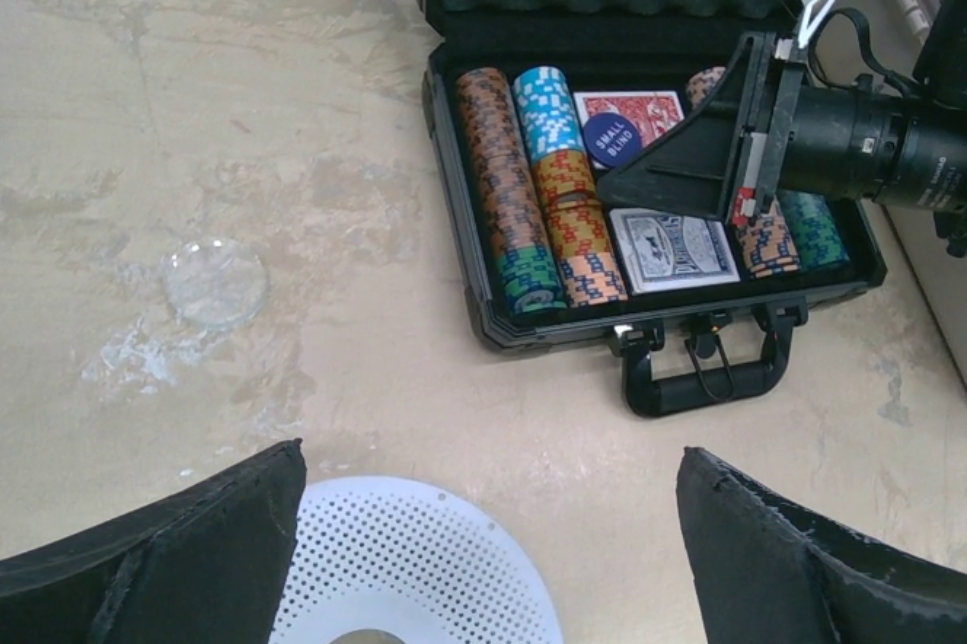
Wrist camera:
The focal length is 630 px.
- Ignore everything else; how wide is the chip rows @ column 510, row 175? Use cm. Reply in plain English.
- To grasp the chip rows @ column 510, row 175, the gripper must open about 3.4 cm.
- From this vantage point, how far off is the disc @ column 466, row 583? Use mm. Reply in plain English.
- The range from the camera to the disc @ column 466, row 583 is 311 mm.
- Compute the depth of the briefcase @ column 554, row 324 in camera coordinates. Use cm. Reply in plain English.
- The briefcase @ column 554, row 324 lies at roughly 38.9 cm from the camera.
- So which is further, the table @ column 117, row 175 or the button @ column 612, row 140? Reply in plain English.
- When the table @ column 117, row 175 and the button @ column 612, row 140 are compared by camera distance, the farther is the button.
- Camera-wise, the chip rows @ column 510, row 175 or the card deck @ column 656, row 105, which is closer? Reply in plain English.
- Comparing the chip rows @ column 510, row 175 and the card deck @ column 656, row 105, the smaller distance from the camera belongs to the chip rows.
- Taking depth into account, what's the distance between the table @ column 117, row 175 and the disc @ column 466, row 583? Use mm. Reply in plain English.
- A straight line from the table @ column 117, row 175 to the disc @ column 466, row 583 would be 327 mm long.
